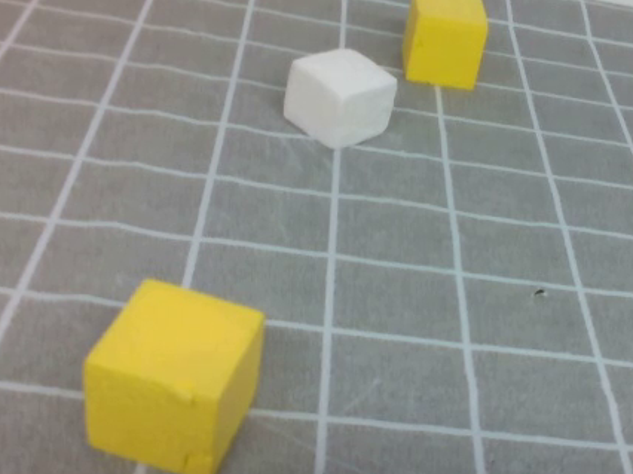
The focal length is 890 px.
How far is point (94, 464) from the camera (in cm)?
24.4
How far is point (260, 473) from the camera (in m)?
0.253
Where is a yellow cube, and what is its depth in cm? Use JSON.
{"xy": [173, 372], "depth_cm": 22.7}
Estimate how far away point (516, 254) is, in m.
0.360
